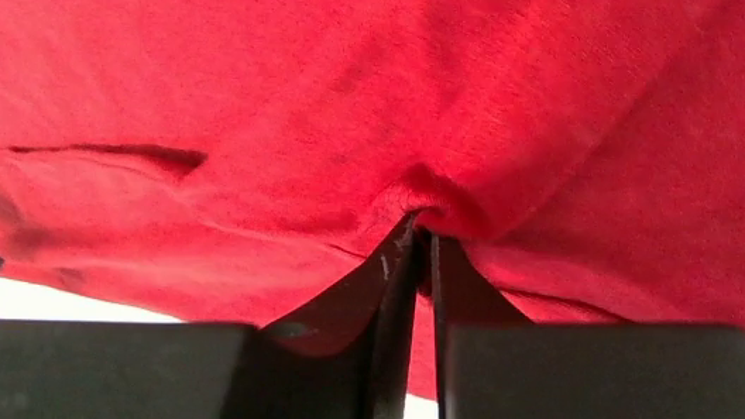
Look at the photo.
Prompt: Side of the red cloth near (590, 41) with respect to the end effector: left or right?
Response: Right.

